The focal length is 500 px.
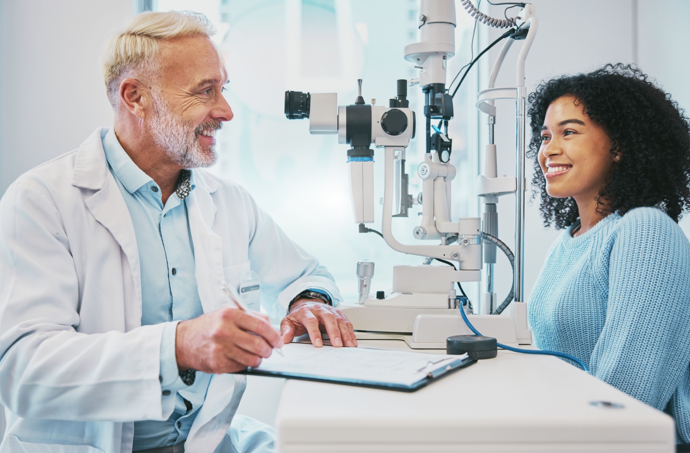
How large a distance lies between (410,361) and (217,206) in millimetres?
751

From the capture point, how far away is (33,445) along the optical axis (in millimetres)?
950

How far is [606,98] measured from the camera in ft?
4.12

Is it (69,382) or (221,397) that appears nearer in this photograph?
(69,382)

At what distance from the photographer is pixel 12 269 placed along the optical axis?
89 centimetres

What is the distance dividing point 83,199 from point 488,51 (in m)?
1.76

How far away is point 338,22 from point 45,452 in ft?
6.33

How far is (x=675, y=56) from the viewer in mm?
1872

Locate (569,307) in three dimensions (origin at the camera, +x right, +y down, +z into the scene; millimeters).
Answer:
(515, 186, 1146)

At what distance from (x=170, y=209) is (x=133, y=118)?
0.79 ft

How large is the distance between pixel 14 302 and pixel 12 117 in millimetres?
1442

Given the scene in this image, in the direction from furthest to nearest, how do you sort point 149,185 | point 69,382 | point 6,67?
point 6,67
point 149,185
point 69,382

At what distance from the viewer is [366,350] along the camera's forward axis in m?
0.91

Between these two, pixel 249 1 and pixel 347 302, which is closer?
pixel 347 302

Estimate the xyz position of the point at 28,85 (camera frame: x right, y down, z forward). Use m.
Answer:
(-1.24, -0.55, 1.96)

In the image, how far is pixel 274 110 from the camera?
7.20ft

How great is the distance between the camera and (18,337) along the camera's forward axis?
82cm

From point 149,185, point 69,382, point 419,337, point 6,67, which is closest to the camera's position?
point 69,382

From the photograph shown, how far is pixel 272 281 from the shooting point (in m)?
1.43

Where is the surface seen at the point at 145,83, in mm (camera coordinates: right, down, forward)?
(-481, -346, 1204)

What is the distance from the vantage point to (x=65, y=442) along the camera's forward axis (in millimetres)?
950

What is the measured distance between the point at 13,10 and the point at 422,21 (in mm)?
1671

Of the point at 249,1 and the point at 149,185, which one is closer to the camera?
the point at 149,185
